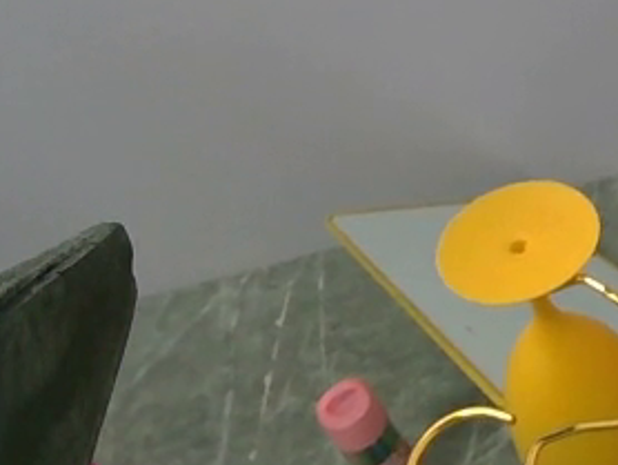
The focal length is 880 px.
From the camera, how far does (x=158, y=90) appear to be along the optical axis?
0.85 meters

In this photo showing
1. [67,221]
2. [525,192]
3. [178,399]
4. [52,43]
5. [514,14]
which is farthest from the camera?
[67,221]

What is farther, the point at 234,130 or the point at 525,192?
the point at 234,130

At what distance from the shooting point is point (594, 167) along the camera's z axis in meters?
0.84

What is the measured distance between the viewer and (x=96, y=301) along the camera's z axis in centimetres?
13.8

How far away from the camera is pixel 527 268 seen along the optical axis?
14.70 inches

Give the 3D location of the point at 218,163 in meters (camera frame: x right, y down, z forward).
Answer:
(-0.089, -0.071, 0.904)

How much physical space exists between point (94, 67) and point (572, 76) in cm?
44.8

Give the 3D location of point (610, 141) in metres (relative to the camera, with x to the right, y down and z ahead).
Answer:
(0.291, -0.087, 0.814)

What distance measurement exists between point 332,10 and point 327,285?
295 mm

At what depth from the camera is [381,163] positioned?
0.87 m

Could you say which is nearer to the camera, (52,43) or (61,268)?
(61,268)

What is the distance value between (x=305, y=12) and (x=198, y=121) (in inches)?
6.64

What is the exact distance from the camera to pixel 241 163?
90.0 cm

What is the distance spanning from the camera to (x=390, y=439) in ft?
2.08

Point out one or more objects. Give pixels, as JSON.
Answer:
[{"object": "orange glasses", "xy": [563, 377]}]

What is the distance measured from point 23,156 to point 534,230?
0.68 meters

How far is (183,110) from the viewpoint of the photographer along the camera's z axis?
0.86 meters
